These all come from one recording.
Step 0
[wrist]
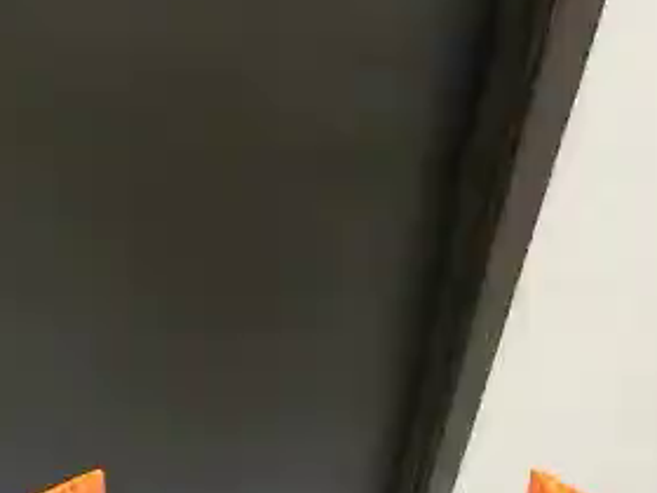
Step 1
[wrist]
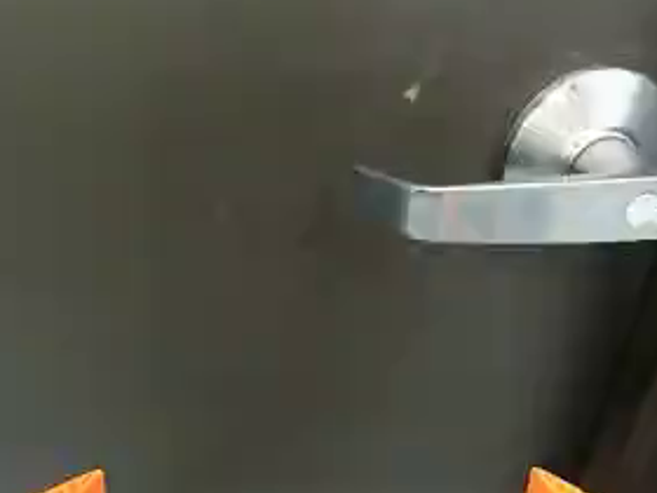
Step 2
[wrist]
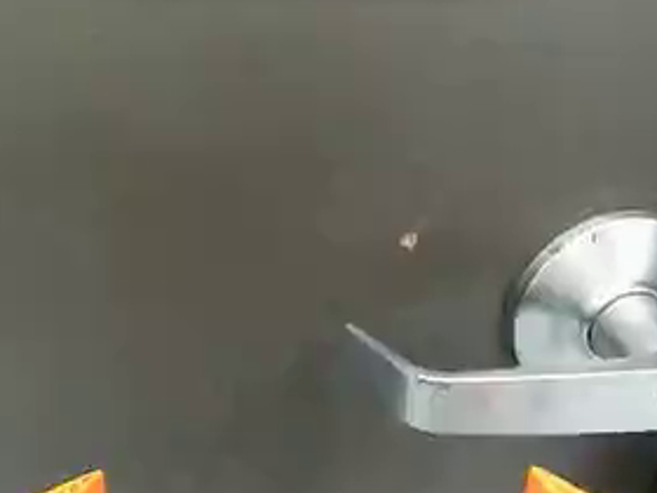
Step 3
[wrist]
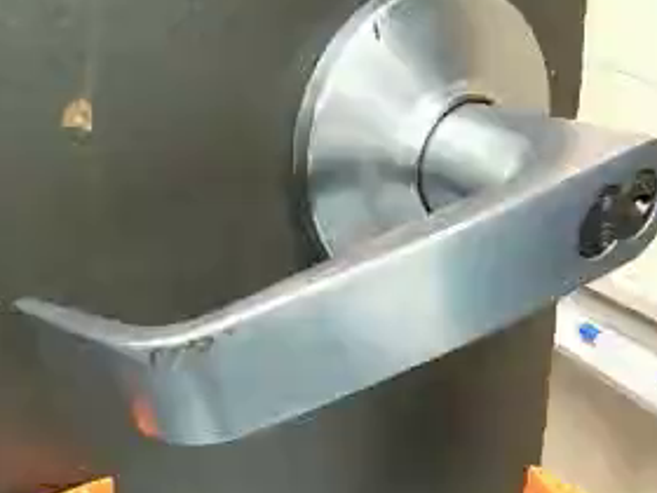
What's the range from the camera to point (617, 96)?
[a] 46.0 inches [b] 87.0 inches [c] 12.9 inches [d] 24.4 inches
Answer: d
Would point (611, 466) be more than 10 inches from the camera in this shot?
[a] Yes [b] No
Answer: a
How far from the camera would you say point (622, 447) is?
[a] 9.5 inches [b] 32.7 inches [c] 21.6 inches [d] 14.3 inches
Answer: b
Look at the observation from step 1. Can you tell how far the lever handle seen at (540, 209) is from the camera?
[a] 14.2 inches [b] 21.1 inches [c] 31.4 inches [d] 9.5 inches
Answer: d
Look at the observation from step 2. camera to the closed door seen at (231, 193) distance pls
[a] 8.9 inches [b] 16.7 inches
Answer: a
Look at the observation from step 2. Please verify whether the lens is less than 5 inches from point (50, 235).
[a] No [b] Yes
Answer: a
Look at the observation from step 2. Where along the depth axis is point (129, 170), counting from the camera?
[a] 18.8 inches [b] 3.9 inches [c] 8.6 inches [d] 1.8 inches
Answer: c
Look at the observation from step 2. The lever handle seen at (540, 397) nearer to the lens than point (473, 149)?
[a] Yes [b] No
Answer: a
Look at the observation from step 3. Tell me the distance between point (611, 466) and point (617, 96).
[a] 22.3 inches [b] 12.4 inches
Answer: a
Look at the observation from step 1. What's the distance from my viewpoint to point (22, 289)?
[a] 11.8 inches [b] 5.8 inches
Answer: a
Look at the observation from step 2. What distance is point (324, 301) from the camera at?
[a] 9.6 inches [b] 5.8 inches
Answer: a
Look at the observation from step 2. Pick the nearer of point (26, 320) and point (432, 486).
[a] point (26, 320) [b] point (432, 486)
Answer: a
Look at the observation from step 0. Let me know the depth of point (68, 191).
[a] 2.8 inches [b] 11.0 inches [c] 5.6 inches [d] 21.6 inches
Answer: d
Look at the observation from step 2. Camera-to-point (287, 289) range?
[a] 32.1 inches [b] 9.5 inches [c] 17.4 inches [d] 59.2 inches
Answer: b
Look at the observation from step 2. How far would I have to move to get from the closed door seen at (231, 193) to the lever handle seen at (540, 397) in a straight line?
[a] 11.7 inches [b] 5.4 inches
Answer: b
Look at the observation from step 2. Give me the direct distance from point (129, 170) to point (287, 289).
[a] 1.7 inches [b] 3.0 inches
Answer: b
